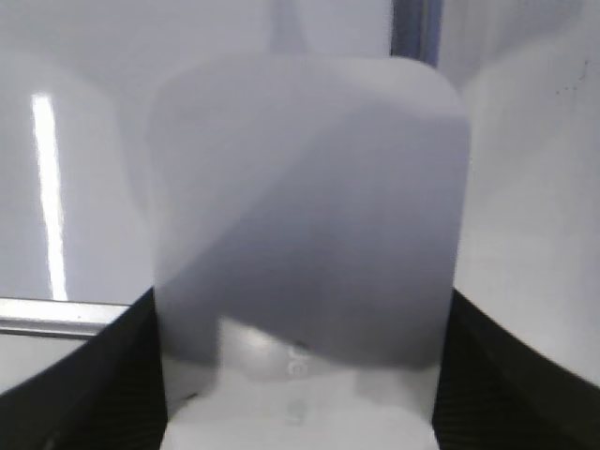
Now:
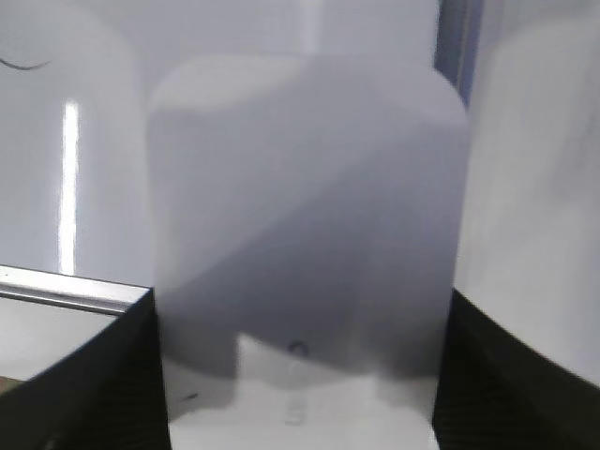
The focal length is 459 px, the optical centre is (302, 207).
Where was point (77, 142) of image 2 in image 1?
out of view
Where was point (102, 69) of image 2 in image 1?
[4, 54]
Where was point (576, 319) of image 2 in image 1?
[576, 292]
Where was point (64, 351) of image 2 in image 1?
[10, 378]
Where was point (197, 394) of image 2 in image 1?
moved
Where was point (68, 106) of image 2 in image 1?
out of view
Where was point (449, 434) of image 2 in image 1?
on the gripper
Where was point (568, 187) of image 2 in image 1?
[559, 145]
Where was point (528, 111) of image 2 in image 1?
[507, 58]
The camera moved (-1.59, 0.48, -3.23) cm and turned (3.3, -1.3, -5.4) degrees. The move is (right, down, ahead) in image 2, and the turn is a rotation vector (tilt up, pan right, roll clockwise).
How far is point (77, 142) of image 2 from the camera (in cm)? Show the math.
In image 1: out of view, so can't triangulate
Estimated depth ≈ 25.1 cm
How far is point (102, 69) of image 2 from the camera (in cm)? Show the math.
In image 1: (4, 54)
Lens distortion: small
Without the rotation = (4, 54) rotated by (-3.3, 1.3, 5.4) degrees = (38, 59)
Disparity in x = 38 - 102 = -64 px
Pixels from centre = 38 - 302 = -264 px
Depth = (focal length · move right - pixels from centre · move ahead) / disparity = (459 · (-1.59) - (-264) · (-3.23)) / (-64) = (-729.81 - 852.72) / (-64) = -1582.53 / (-64) = 24.7 cm
